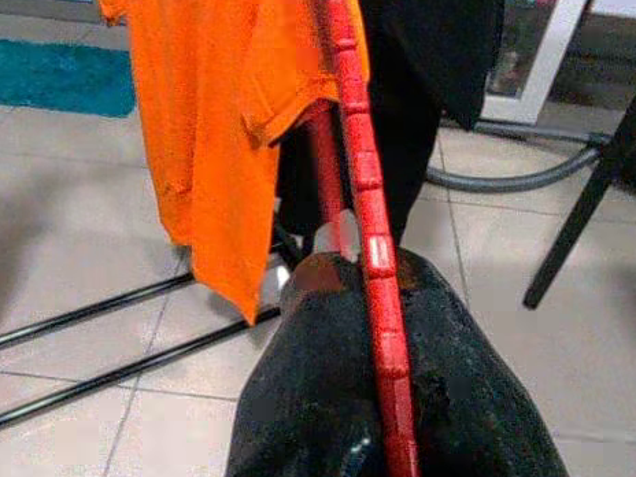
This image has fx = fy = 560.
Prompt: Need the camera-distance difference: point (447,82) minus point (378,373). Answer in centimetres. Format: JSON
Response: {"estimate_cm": 57.0}

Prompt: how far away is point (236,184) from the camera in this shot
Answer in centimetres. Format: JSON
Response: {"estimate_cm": 64.7}

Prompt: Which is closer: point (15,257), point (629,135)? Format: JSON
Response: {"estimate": "point (629,135)"}

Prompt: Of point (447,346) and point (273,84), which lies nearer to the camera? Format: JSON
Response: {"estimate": "point (447,346)"}

